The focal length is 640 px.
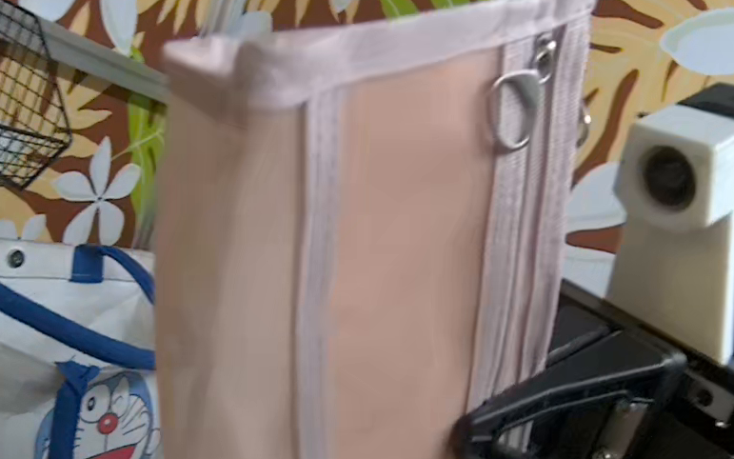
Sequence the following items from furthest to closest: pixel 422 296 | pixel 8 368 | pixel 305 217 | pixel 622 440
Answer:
pixel 8 368, pixel 622 440, pixel 422 296, pixel 305 217

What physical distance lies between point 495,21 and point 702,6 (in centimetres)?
65.1

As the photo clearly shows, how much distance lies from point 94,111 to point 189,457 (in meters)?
0.71

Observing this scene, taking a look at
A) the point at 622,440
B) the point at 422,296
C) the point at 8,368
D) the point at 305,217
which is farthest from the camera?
the point at 8,368

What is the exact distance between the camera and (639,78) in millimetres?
733

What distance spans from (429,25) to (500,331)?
8.8 cm

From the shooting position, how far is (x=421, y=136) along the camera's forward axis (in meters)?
0.16

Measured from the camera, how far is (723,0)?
2.333ft

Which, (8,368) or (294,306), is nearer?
(294,306)

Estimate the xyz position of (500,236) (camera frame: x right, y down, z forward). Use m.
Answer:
(0.037, 0.003, 0.186)

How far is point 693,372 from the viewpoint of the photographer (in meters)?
0.23

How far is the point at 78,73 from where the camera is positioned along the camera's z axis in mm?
737

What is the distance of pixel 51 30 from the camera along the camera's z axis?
65.1 cm

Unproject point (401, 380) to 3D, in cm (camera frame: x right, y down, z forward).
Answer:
(0.9, 4.0, 17.5)

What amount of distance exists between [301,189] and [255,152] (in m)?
0.01

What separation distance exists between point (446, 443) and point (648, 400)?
0.08 metres

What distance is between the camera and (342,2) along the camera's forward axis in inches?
34.02

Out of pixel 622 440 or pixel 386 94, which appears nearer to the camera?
pixel 386 94

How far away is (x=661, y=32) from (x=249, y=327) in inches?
27.72

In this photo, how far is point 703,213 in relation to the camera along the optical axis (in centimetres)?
21.4

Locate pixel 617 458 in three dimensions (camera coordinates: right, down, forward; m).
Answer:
(0.091, 0.079, 0.228)

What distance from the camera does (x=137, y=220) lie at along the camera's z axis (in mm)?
918
